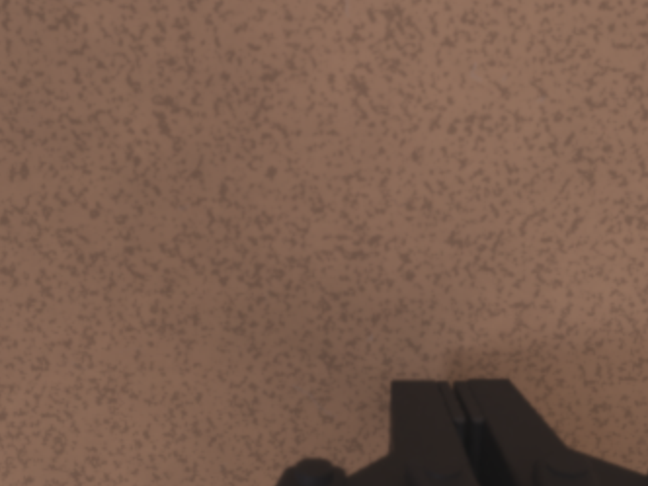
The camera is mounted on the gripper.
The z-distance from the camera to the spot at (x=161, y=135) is 0.131 m.
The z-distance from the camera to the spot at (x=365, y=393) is 0.143 m.
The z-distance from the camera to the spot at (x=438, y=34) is 0.128 m.
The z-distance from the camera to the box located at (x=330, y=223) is 0.135 m.
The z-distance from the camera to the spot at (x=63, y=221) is 0.134 m.
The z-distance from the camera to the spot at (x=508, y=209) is 0.135 m.
